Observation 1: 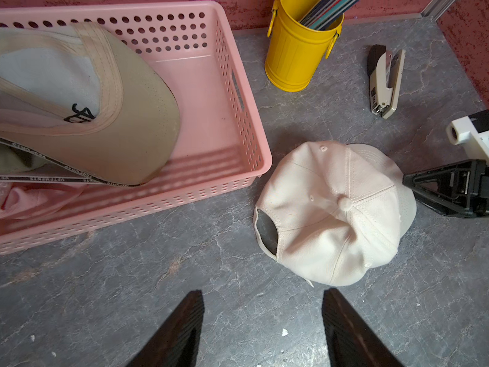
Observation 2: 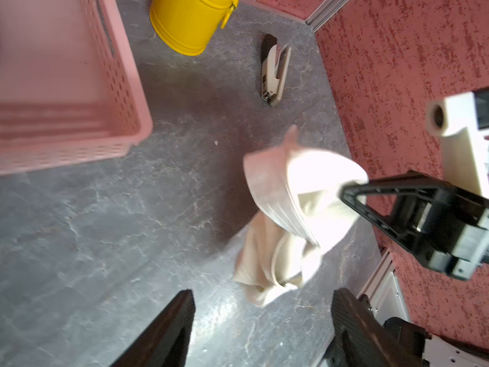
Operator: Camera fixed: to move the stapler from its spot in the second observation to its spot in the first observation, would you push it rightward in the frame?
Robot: yes
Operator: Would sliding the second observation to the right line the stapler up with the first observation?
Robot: yes
